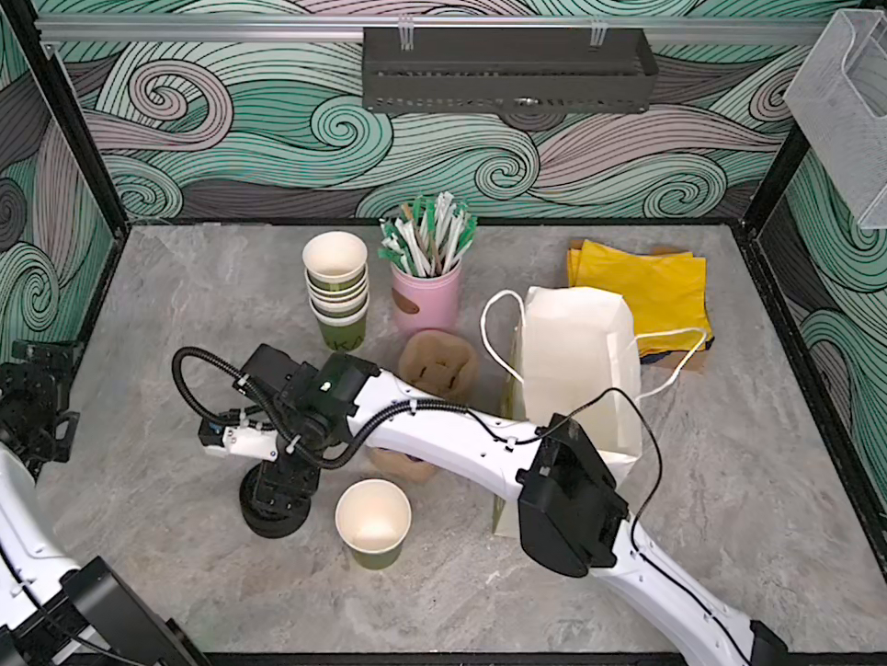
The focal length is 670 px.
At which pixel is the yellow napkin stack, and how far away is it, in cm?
(668, 295), 107.7 cm
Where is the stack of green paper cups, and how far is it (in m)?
(335, 265), 0.965 m
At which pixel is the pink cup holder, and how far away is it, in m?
(419, 302), 0.994 m
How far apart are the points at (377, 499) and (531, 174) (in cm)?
66.1
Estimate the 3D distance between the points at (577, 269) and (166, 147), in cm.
72.7
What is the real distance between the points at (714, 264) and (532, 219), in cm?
33.1
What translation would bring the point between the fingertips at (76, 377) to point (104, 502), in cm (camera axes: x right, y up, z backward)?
-1.4, -18.4, -10.3
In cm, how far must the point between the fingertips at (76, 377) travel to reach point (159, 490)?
21.3
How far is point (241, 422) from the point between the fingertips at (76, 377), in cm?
21.5
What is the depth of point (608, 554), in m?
0.60
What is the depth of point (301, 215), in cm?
124.8
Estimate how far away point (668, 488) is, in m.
0.92
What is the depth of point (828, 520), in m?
0.89
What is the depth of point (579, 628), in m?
0.80
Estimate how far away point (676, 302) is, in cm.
106.9
